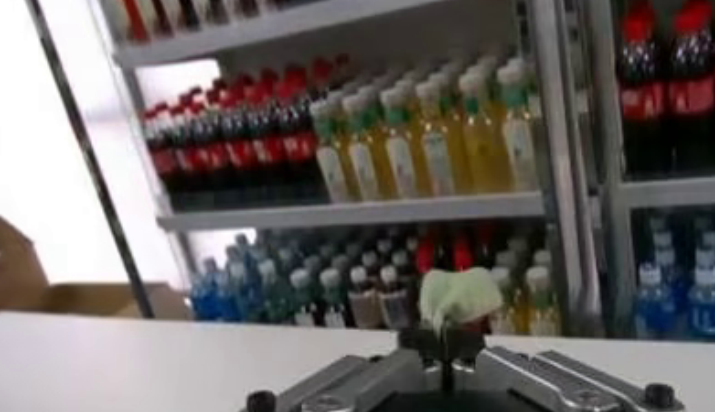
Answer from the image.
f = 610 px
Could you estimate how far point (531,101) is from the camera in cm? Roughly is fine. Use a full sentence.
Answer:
From the viewpoint of this photo, point (531,101) is 84 cm away.
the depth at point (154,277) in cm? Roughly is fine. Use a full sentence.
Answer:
Along the camera's viewing axis, point (154,277) is 255 cm out.
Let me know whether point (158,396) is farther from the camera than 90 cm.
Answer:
No.
